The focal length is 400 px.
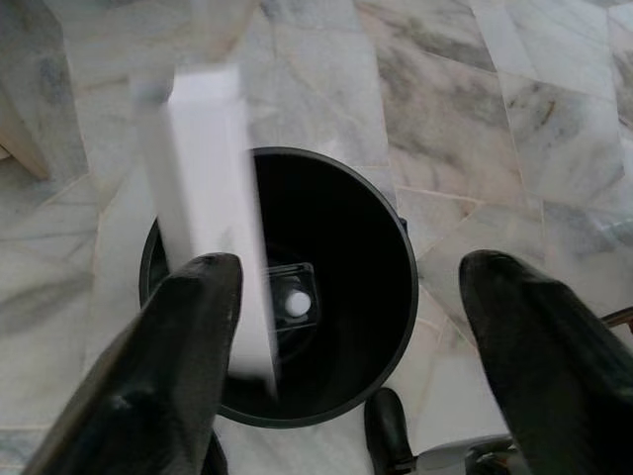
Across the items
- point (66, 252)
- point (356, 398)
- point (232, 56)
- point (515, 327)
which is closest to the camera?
point (515, 327)

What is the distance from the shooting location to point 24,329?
588 mm

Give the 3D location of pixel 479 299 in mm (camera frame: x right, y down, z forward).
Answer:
(36, 15, 89)

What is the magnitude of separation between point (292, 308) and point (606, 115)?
0.97 m

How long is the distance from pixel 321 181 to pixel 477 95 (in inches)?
24.73

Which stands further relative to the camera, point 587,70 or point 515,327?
point 587,70

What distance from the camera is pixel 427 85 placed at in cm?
89.7

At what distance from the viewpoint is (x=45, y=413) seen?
1.854 feet

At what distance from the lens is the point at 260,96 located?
793 millimetres

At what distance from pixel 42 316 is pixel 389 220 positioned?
53.2 centimetres

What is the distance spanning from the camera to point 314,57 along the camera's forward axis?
0.84 metres

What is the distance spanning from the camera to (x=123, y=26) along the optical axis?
2.561 ft

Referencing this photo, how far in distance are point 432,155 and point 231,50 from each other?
465 mm

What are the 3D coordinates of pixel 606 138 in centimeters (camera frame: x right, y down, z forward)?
(73.2, -23.8, 101.1)

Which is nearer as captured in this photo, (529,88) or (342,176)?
(342,176)

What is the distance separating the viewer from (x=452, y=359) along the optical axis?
0.74m

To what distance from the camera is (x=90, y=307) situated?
2.025 ft
